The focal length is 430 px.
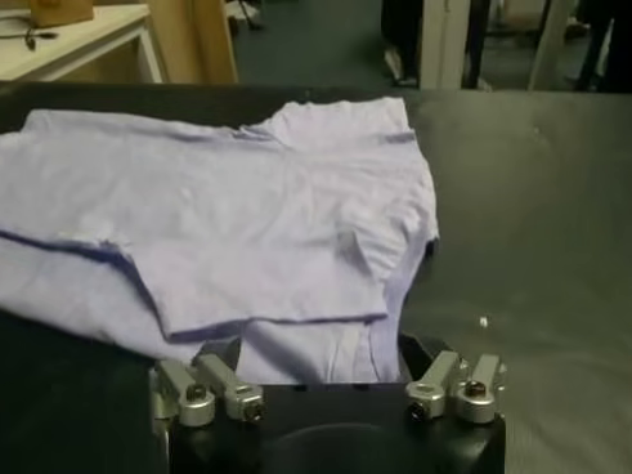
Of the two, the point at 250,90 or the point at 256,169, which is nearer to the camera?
the point at 256,169

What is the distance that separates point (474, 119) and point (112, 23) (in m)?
1.008

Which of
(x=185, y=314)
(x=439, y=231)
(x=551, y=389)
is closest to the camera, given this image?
(x=551, y=389)

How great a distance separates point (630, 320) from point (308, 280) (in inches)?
7.69

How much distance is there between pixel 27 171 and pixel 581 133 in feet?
1.837

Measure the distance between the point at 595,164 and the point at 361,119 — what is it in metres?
0.223

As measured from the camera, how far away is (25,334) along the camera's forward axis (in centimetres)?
28.3

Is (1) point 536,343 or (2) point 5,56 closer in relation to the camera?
(1) point 536,343

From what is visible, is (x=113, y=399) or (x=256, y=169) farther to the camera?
(x=256, y=169)

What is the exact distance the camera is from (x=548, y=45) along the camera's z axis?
1.352 metres

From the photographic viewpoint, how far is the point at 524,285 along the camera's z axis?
0.278m

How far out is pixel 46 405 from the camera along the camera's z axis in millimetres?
241

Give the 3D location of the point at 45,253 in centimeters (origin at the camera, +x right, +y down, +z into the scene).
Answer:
(-22.4, 1.3, 34.0)

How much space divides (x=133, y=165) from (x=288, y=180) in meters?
0.169

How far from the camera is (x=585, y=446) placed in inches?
7.92

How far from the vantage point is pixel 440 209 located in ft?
1.130

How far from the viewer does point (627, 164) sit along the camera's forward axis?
0.370m

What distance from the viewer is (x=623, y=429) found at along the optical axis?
0.206m

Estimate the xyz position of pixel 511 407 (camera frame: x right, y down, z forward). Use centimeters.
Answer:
(10.1, 8.8, 21.8)

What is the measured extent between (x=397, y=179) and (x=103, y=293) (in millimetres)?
254

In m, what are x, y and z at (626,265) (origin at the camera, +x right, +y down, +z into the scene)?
(0.204, 0.019, 0.283)

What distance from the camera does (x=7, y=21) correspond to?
1085 mm

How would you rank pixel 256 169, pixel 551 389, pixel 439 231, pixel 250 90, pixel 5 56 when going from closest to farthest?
pixel 551 389, pixel 439 231, pixel 256 169, pixel 250 90, pixel 5 56
